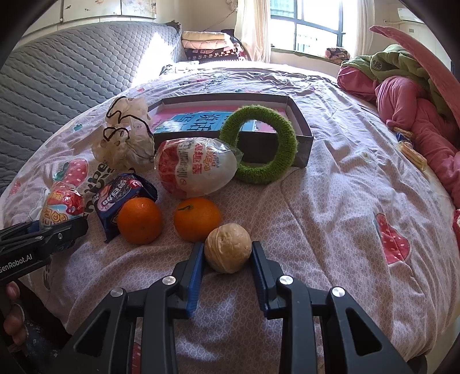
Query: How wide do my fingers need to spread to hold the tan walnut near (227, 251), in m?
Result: 0.031 m.
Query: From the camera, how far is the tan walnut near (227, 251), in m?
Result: 0.103 m.
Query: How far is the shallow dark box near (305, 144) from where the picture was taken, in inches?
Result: 6.7 in.
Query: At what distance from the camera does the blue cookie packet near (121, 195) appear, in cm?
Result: 14.2 cm.
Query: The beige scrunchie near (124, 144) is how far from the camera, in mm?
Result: 170 mm.
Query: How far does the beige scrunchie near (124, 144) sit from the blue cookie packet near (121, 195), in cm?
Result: 7.0 cm.
